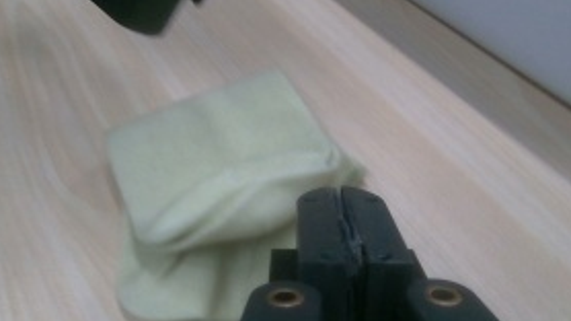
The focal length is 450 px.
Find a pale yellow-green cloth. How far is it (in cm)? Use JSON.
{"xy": [210, 233], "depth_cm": 15.6}
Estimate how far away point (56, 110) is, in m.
0.217
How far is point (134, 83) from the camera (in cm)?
22.4
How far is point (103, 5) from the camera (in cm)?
12.7
